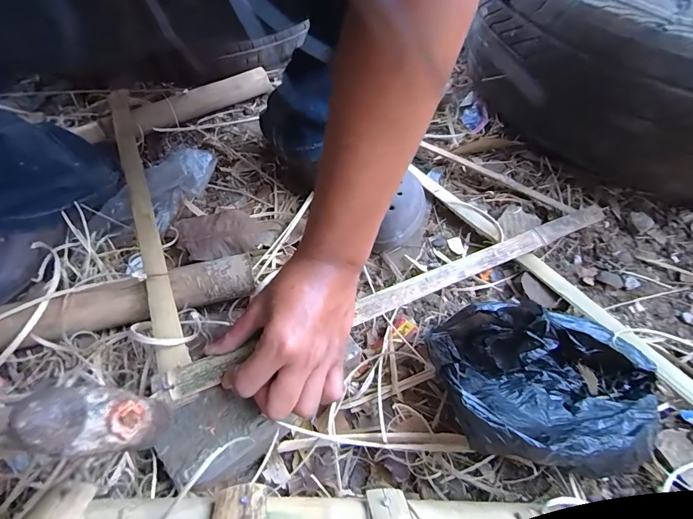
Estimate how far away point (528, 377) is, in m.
0.267
